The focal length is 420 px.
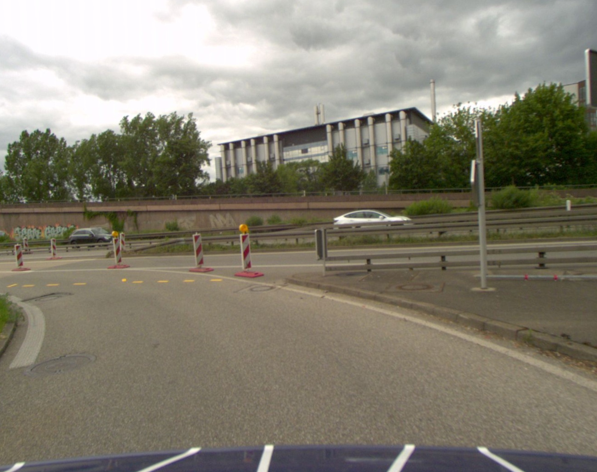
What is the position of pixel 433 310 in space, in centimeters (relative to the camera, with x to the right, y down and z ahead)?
(207, 117, 669)

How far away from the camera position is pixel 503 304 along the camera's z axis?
22.2 feet

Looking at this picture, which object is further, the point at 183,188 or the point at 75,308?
the point at 183,188

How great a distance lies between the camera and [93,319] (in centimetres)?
849

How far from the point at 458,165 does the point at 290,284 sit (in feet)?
152

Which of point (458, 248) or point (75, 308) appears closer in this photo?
point (75, 308)

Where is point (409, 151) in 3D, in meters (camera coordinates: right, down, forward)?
(14.17, -11.07, 55.63)

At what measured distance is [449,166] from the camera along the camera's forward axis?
52.0 metres

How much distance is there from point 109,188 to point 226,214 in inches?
1318

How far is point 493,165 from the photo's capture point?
47.7 metres

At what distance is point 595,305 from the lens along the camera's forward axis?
636 centimetres

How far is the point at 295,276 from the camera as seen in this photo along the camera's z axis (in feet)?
39.9

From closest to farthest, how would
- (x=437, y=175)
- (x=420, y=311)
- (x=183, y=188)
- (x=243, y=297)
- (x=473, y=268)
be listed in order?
(x=420, y=311) < (x=243, y=297) < (x=473, y=268) < (x=437, y=175) < (x=183, y=188)

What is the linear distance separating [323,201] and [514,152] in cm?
1993

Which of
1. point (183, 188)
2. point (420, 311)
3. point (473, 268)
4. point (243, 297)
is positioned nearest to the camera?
point (420, 311)

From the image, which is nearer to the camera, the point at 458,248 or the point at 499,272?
the point at 499,272

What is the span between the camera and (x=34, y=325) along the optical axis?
27.4 ft

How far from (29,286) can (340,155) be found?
41916mm

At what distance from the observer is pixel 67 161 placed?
72688 millimetres

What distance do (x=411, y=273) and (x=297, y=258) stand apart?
238 inches

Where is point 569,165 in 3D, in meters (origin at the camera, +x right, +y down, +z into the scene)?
(29.67, -7.81, 48.41)

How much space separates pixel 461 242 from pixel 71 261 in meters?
20.0

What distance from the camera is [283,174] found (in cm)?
6418
